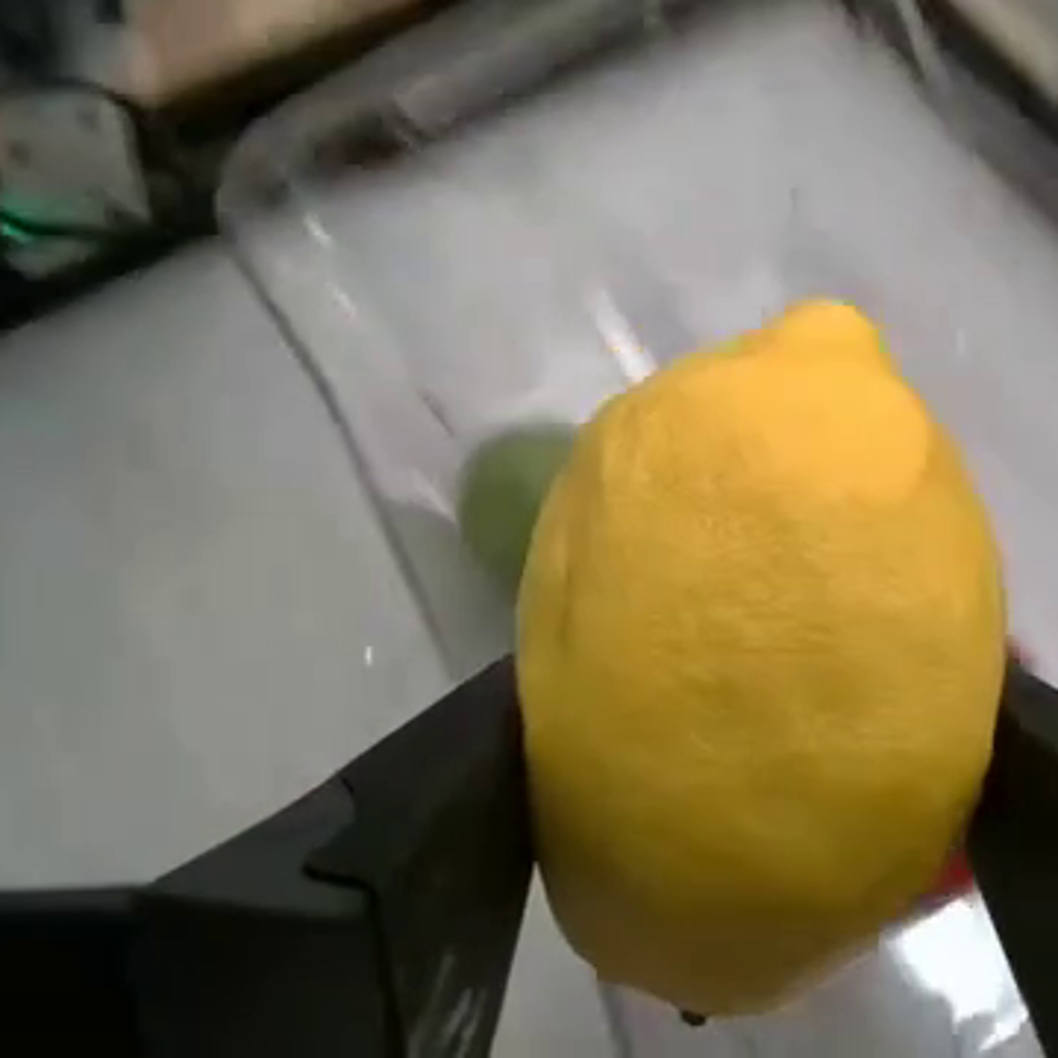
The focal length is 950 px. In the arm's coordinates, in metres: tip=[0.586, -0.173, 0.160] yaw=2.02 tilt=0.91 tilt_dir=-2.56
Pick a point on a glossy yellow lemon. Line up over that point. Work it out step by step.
Glossy yellow lemon: pixel (762, 683)
Where the gripper would land: (744, 694)
Gap right in the picture ≈ 0.003 m
Gap up in the picture ≈ -0.009 m
Picture right, in the arm's axes = (cos(yaw), sin(yaw)) = (cos(2.02), sin(2.02)) = (-0.434, 0.901)
Picture up, in the arm's axes = (-sin(yaw), cos(yaw)) = (-0.901, -0.434)
Move = gap right · picture right + gap up · picture up = 0.003 · (-0.434, 0.901) + (-0.009) · (-0.901, -0.434) = (0.007, 0.007) m
New position = tip + move = (0.586, -0.173) + (0.007, 0.007) = (0.593, -0.166) m
Distance to move = √(0.007² + 0.007²) = 0.010 m
Lined up before the move (within 0.02 m)? 0.010 < 0.02, so yes
